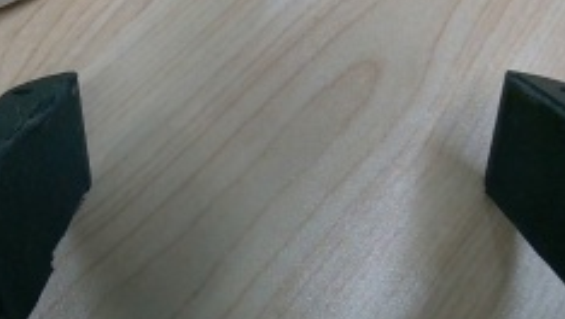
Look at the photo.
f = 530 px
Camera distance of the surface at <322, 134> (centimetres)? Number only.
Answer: 11
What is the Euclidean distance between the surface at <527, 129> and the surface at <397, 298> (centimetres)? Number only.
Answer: 4
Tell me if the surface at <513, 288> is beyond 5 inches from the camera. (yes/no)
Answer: No
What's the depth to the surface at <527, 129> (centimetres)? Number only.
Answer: 8
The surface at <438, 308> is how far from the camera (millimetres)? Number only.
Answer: 98
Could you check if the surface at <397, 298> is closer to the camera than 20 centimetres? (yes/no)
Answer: Yes
